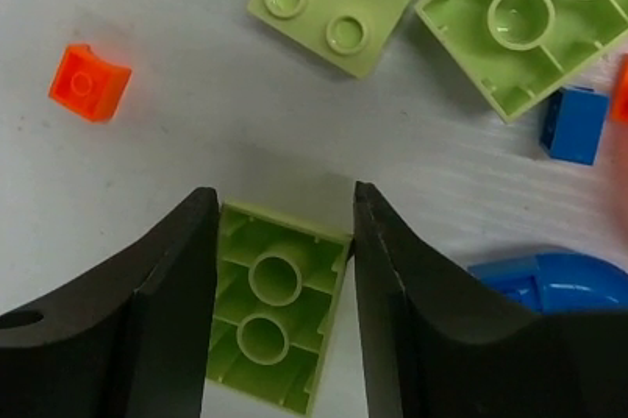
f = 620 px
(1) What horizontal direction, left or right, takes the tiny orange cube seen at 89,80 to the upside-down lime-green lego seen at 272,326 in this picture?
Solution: right
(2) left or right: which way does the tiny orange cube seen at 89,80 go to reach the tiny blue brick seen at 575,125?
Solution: right
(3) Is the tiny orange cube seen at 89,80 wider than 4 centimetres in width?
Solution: No
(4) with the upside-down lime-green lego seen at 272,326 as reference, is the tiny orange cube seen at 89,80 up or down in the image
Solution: up
